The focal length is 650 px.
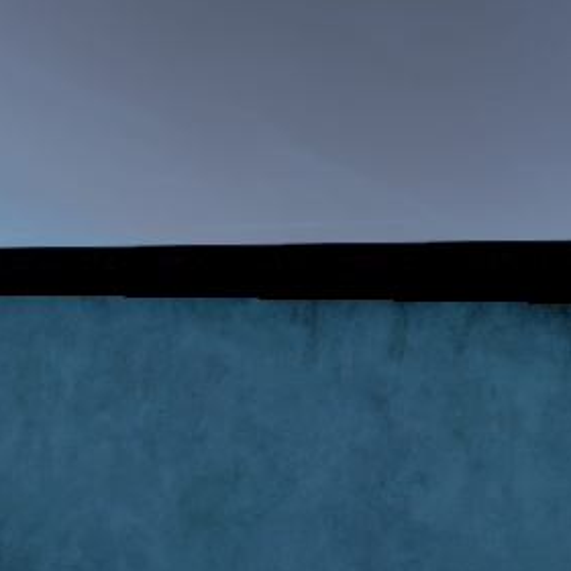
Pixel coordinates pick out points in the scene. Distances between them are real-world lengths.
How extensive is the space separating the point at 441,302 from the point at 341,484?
0.96m

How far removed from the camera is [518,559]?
8.01 feet

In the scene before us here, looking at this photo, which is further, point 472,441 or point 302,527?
point 302,527

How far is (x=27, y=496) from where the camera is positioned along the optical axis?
3.64 metres

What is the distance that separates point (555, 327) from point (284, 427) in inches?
53.2

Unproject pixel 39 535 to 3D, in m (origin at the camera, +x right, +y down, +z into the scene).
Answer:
(-1.27, 1.34, 3.52)

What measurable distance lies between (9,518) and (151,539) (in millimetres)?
915

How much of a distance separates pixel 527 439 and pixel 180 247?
206 cm

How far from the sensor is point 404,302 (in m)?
3.08

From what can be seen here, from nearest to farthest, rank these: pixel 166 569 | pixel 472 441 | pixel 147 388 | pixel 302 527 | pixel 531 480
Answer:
pixel 531 480 → pixel 472 441 → pixel 302 527 → pixel 166 569 → pixel 147 388

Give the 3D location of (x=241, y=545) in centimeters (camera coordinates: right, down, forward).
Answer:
(-20, 124, 300)

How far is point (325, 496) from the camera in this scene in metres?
2.91

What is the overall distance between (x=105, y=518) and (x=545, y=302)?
243 cm

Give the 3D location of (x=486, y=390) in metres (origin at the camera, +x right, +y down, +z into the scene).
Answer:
(0.89, 0.47, 2.76)

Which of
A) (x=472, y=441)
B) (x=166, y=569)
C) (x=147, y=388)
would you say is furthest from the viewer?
(x=147, y=388)

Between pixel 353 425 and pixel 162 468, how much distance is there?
104 cm

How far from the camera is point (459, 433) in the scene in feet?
8.99

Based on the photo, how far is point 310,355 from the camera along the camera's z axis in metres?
3.20

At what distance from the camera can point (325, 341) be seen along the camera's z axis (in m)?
3.19

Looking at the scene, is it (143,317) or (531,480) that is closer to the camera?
(531,480)

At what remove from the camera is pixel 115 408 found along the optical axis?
359 cm

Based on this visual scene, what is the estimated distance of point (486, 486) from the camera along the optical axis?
261 cm

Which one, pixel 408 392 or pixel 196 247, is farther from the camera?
pixel 196 247
